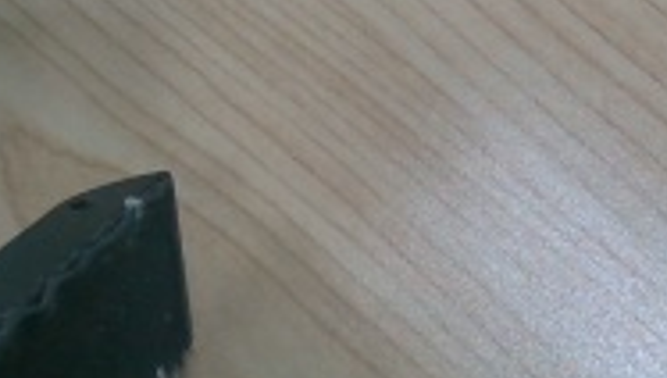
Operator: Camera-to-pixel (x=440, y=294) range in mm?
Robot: 101 millimetres, roughly.
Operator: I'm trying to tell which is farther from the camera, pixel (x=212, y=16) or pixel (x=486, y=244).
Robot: Pixel (x=212, y=16) is deeper.
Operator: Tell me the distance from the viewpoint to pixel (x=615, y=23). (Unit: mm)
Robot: 114 millimetres.
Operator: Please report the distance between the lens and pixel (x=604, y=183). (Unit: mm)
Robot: 103 millimetres or so.
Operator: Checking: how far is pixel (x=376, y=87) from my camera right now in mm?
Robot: Pixel (x=376, y=87) sits about 116 millimetres away.
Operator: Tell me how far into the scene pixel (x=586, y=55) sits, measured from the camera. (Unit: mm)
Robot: About 112 millimetres from the camera.
